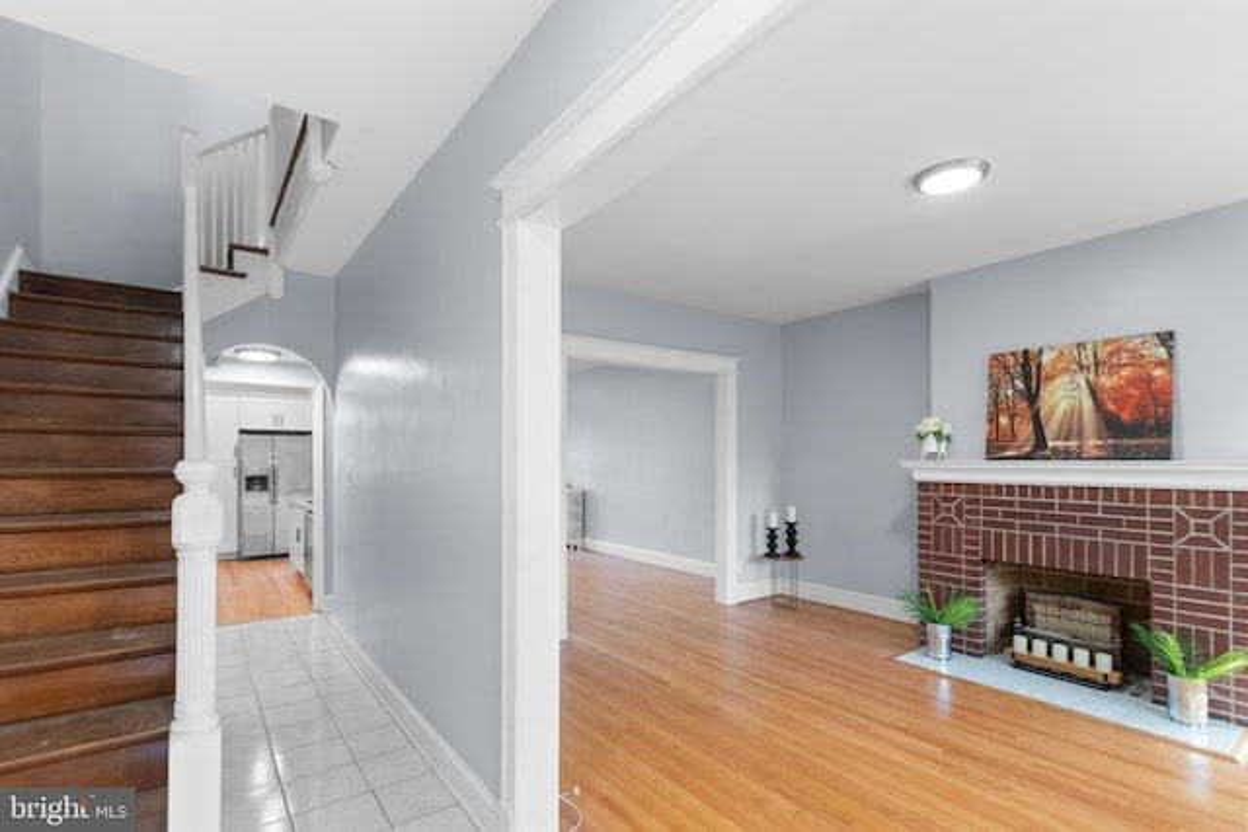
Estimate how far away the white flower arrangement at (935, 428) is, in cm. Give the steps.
Opposite edges: (914, 429), (951, 429)
Actual size ≈ 24.8 cm
Size in pixels = 951 − 914 = 37 px
Focal length ≈ 600 px
Depth = focal length × actual size / size in pixels = 600 × 24.8 / 37 = 402.2 cm
